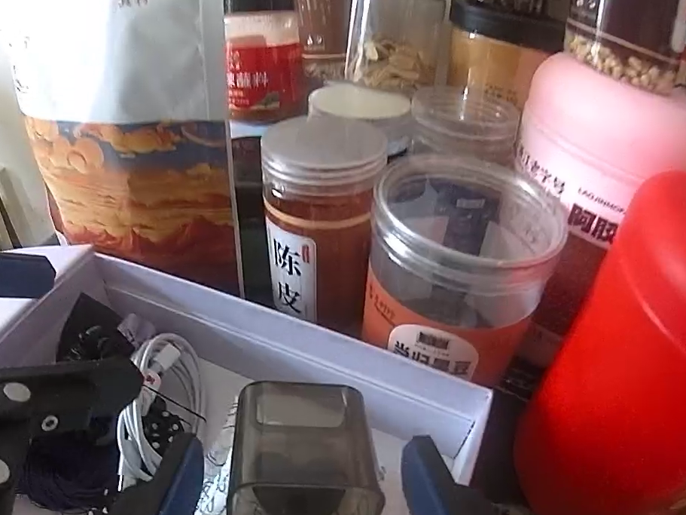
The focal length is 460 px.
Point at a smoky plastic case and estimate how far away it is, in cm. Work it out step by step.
Position in the image: (305, 464)
Opposite edges: (231, 458), (376, 464)
Size in the image = √((376 − 231)² + (464 − 458)²) = 145 px
True size ≈ 4.4 cm
Distance = focal length × true size / size in the image = 460 × 4.4 / 145 = 14.0 cm
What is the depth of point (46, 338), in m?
0.231
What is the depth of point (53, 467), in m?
0.190
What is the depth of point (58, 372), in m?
0.117
